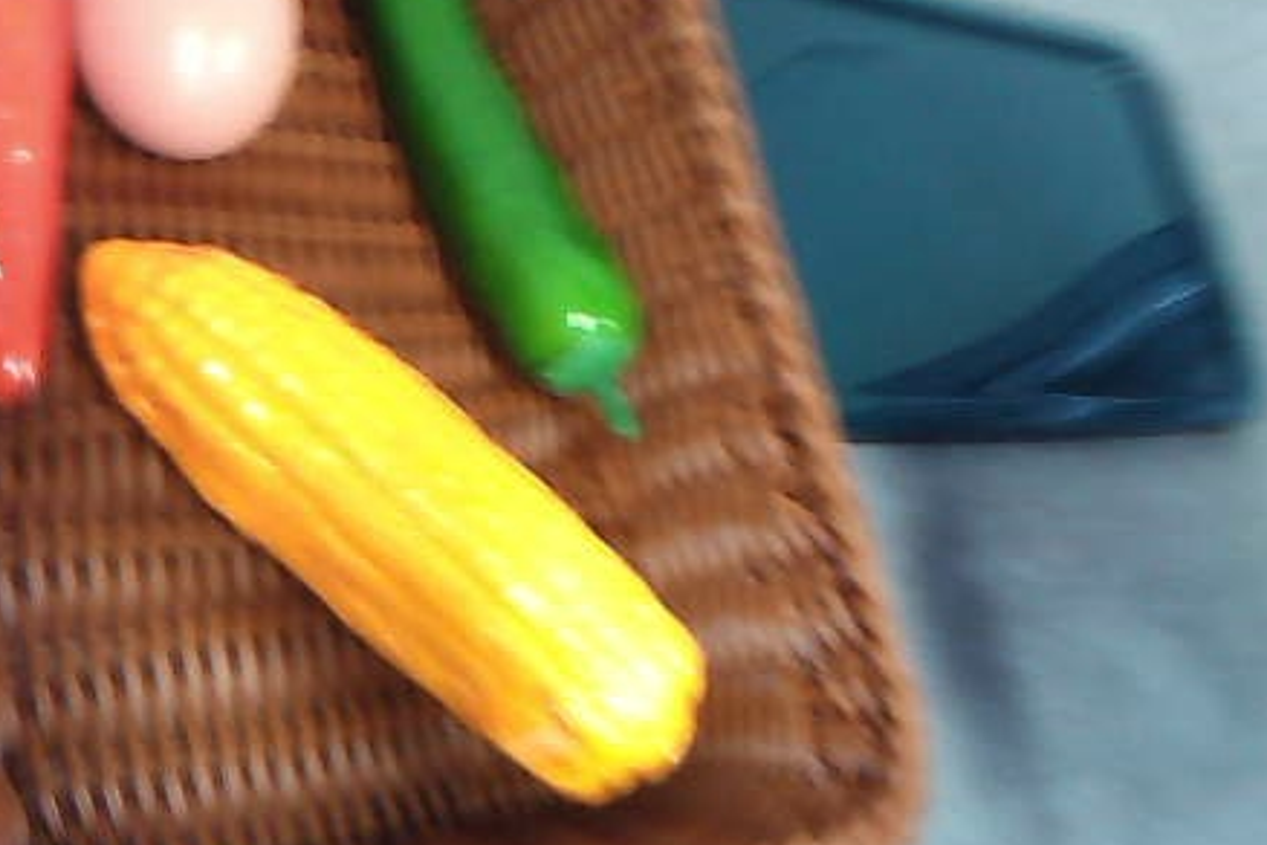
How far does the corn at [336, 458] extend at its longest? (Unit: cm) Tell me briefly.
Around 14.3 cm long.

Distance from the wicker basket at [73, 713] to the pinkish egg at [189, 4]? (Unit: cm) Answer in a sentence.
They're about 13.7 cm apart.

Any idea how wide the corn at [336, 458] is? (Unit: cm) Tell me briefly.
Maybe 4.3 cm.

